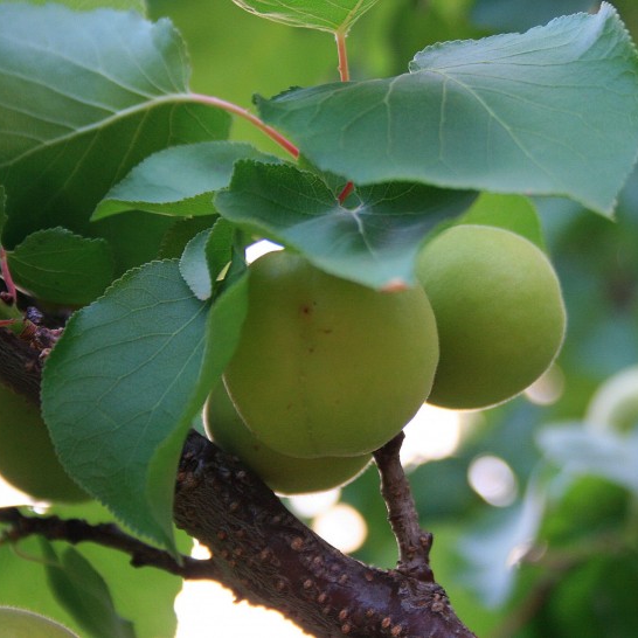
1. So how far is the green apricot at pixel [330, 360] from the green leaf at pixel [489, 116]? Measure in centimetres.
5.4
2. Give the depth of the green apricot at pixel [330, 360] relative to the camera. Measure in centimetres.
29.9
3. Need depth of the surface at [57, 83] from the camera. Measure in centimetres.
33.5
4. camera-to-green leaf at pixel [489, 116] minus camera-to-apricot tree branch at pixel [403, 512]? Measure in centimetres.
-5.0
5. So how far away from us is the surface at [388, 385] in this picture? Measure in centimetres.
30.3
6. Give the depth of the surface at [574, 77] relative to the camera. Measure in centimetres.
30.9
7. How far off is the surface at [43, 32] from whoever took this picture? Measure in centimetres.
33.4
